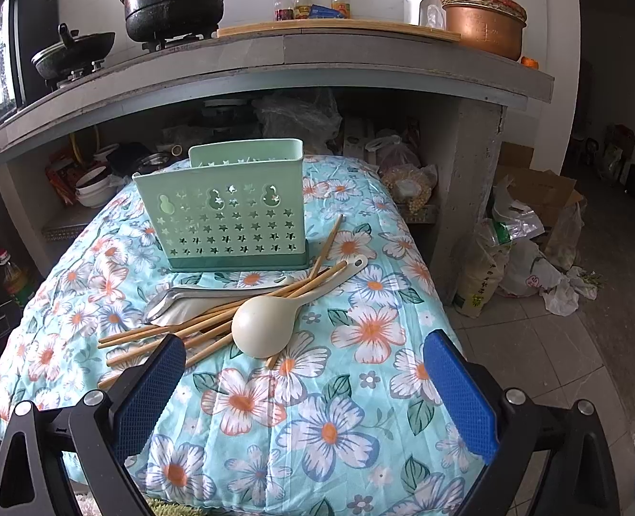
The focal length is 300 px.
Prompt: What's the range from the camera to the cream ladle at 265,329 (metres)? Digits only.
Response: 0.254

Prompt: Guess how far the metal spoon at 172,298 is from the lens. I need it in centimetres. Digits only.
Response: 28.2

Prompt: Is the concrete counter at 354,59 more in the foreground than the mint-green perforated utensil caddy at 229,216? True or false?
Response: false

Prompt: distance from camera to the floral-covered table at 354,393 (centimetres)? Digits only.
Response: 22.9

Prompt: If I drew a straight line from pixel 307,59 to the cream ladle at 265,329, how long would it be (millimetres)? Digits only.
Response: 448

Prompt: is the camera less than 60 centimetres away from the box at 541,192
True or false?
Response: false

